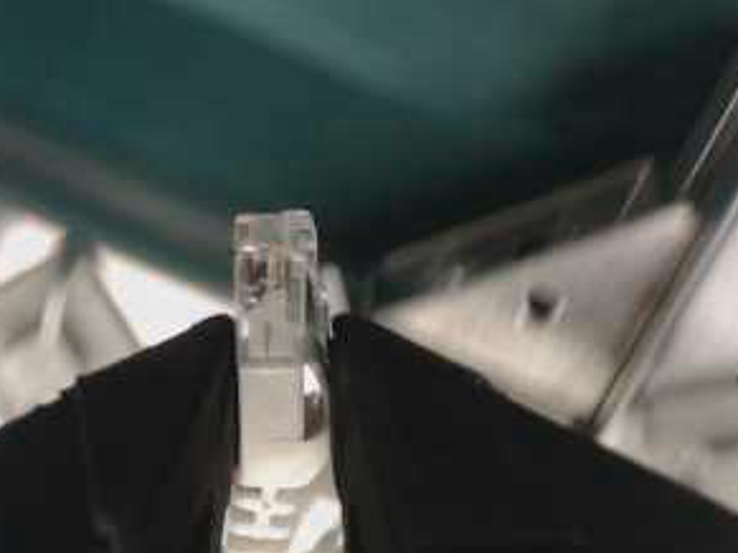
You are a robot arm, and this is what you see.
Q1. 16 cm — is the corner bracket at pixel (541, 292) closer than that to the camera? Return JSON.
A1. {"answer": false}

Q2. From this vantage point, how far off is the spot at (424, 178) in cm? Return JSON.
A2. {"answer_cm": 21.9}

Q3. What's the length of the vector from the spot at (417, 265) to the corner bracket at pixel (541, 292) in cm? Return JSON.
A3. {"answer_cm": 2.0}

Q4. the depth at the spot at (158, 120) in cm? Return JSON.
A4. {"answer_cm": 21.7}

